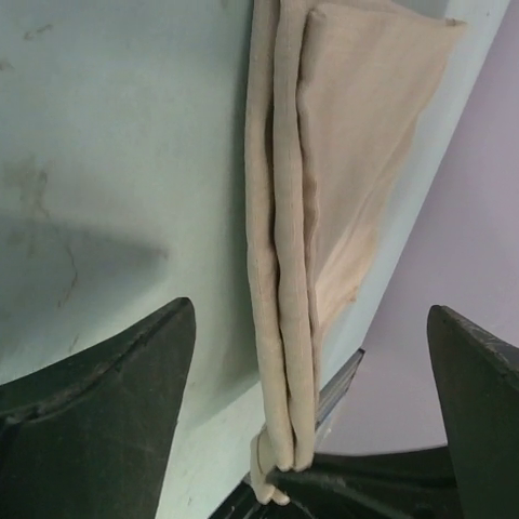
The lateral move that lines the hand up with the cloth seen at 346,54 is 14 millimeters to the right.
